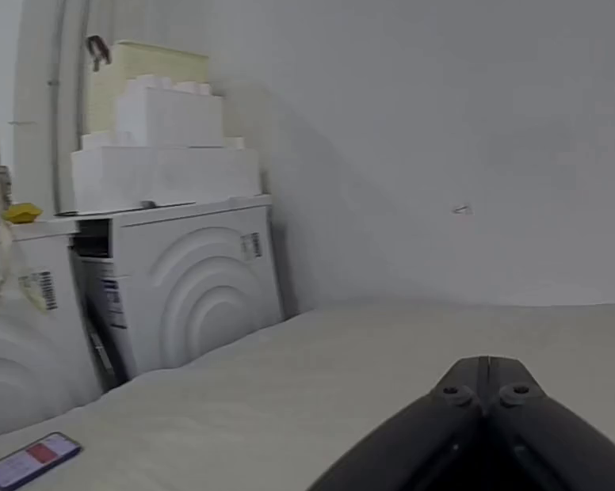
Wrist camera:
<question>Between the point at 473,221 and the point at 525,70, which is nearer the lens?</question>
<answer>The point at 525,70 is in front.</answer>
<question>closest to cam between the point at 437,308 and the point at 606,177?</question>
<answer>The point at 606,177.</answer>
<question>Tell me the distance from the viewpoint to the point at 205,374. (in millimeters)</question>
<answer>About 903 millimetres from the camera.</answer>
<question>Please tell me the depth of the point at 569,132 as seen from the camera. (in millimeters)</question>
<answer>Close to 965 millimetres.</answer>
